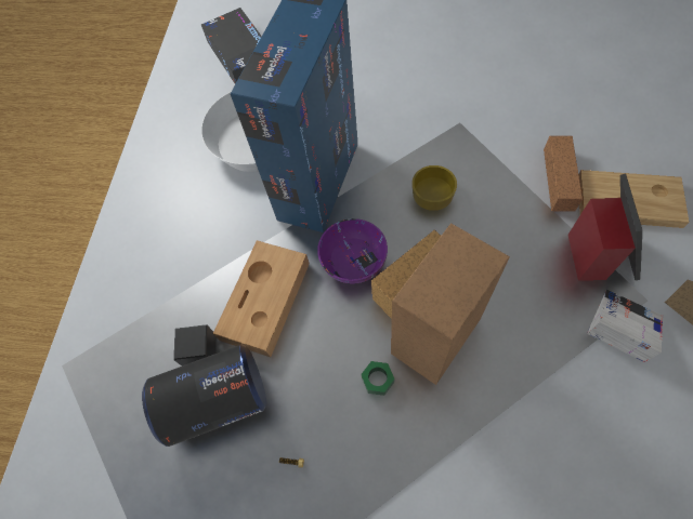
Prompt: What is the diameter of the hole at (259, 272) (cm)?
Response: 3.0

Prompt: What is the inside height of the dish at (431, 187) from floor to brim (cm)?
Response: 2.0

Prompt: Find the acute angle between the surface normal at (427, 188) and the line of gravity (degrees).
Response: 0

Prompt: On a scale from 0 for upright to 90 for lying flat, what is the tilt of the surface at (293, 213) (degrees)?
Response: 0

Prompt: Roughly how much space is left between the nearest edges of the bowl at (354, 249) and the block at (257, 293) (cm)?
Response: 1.4

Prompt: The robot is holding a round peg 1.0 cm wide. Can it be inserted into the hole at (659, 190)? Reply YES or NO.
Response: YES

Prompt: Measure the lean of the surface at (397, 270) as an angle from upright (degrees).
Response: 90

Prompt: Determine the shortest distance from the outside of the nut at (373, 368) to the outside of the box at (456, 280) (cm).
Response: 1.4

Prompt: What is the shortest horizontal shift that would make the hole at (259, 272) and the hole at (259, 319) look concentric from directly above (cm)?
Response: 6.0

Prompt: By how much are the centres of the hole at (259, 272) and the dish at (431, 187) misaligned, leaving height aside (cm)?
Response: 24.7

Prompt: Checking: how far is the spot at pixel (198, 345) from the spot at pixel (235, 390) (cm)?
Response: 8.7

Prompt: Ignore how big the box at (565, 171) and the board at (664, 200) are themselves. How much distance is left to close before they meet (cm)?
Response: 0.7

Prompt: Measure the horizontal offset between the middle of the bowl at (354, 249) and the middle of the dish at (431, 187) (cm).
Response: 14.1

